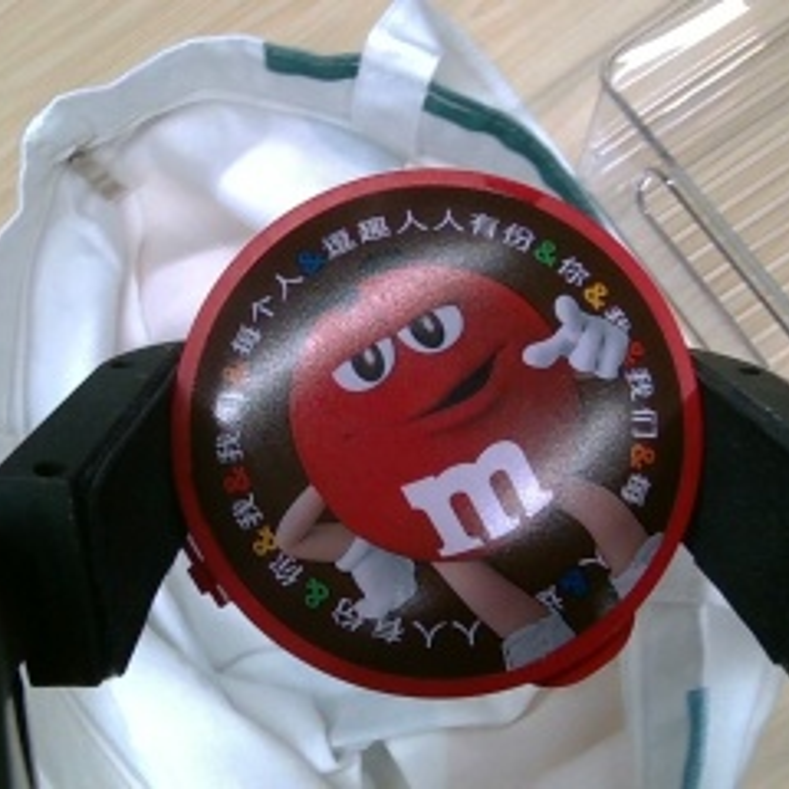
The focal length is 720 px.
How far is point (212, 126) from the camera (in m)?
0.27
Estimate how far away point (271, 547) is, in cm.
8.8
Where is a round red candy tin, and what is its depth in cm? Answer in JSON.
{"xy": [435, 406], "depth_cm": 8.8}
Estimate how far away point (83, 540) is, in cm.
7.1
